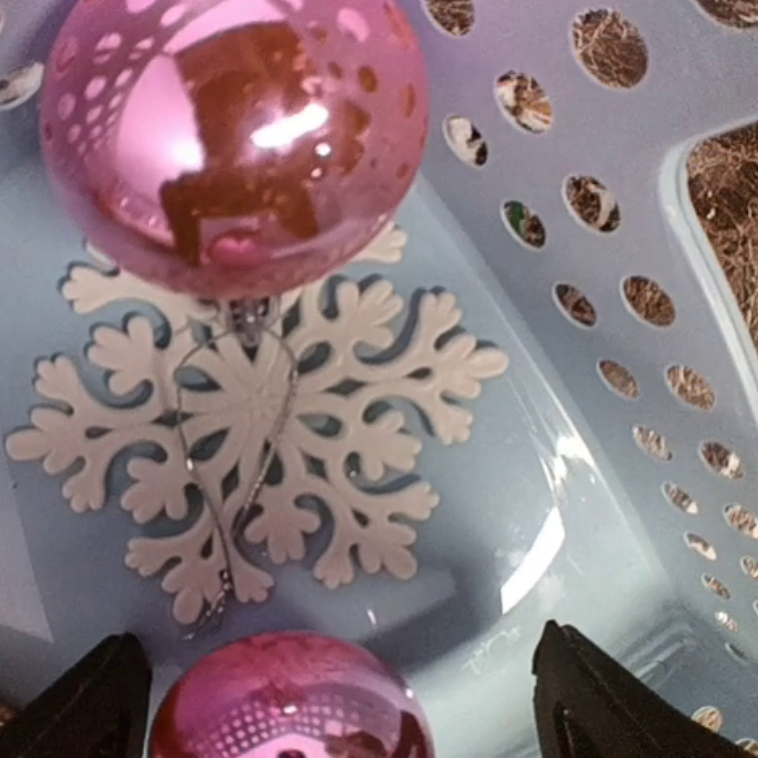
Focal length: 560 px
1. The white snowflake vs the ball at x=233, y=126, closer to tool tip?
white snowflake
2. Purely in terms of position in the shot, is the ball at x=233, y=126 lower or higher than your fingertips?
higher
